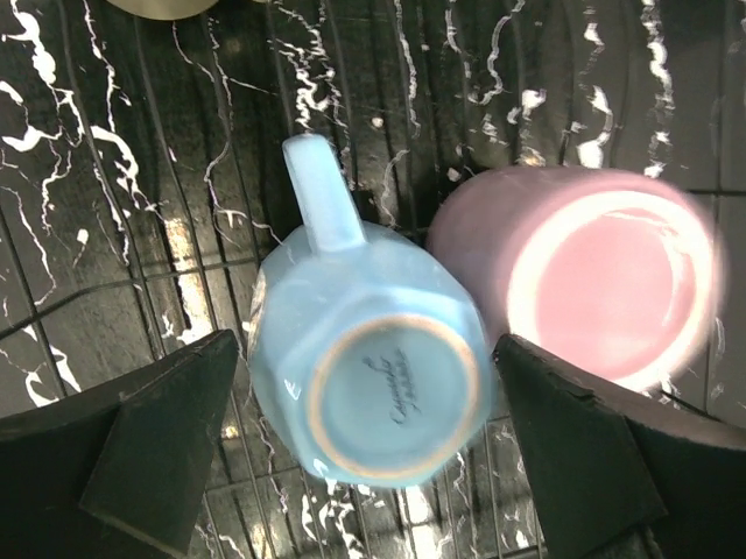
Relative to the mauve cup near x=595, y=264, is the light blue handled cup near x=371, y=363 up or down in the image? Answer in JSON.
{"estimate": "down"}
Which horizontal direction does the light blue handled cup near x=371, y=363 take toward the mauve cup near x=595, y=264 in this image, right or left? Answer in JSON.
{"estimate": "right"}
